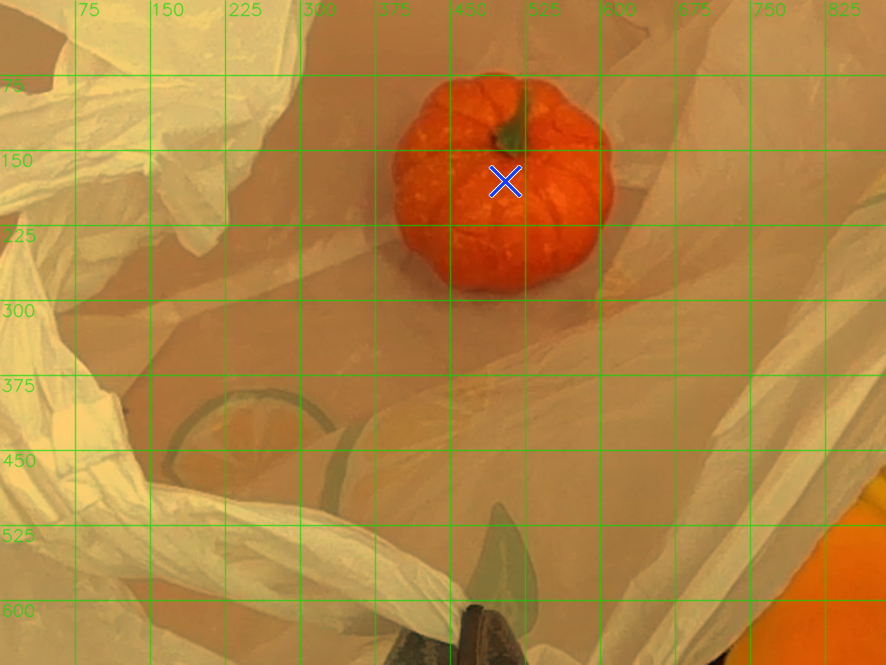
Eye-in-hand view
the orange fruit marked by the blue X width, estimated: 0.080 m
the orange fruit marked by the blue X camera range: 0.401 m
